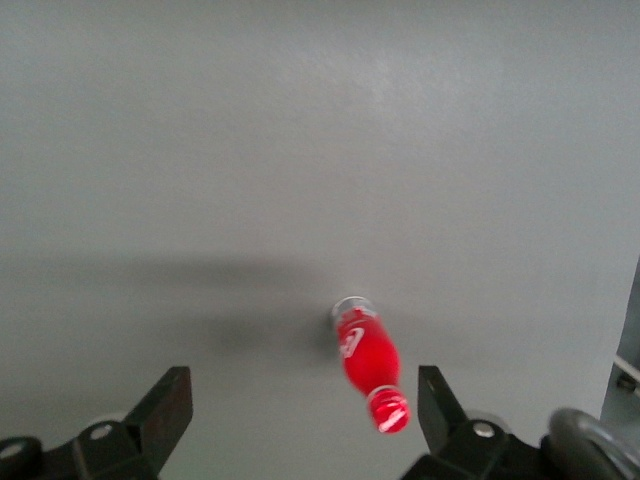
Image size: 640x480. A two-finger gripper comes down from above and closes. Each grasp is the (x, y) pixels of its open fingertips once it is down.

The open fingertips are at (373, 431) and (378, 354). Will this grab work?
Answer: Yes

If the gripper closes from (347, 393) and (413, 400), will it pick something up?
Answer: Yes

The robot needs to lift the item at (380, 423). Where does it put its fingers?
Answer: [[347, 371], [417, 411]]

